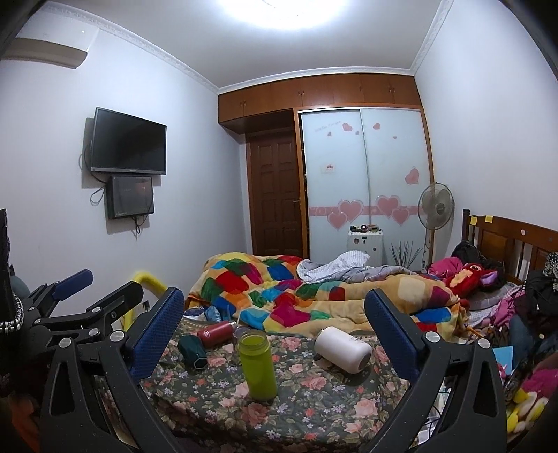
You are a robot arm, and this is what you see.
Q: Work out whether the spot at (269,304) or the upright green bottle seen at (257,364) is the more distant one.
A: The spot at (269,304)
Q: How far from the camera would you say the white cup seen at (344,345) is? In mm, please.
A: 437 mm
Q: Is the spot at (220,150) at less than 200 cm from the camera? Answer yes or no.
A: No
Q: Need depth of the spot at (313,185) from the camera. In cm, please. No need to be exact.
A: 241 cm
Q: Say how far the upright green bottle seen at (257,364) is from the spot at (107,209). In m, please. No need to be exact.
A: 1.41 m
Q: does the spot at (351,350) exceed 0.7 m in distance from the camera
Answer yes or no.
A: No
